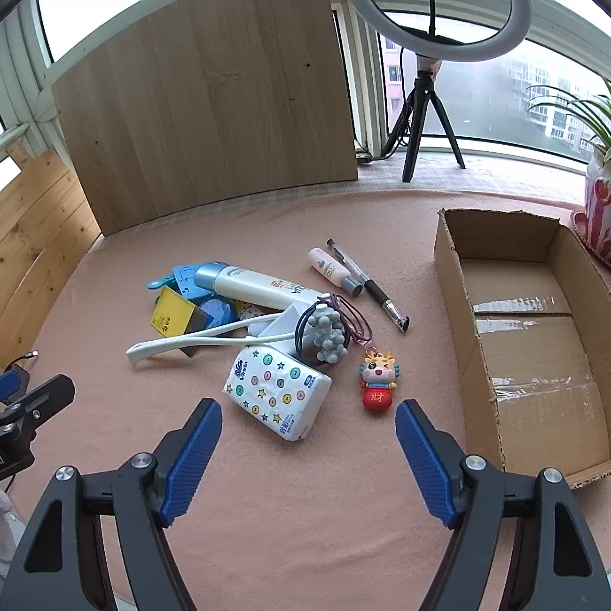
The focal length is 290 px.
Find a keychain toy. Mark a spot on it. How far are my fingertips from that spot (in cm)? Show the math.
Where the fingertips would meet: at (309, 406), depth ~ 12.9 cm
Keychain toy: at (377, 372), depth ~ 21.6 cm
Ahead = object depth - fingertip depth = 21.6 - 12.9 = 8.7 cm
Right of the fingertips ~ 5.3 cm
Down from the fingertips ~ -0.1 cm
Distance = sqrt(ahead**2 + right**2 + down**2) = sqrt(8.7**2 + 5.3**2 + (-0.1)**2) = 10.2 cm
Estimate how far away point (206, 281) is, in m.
0.279
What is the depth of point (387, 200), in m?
0.375
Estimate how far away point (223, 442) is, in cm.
22.3
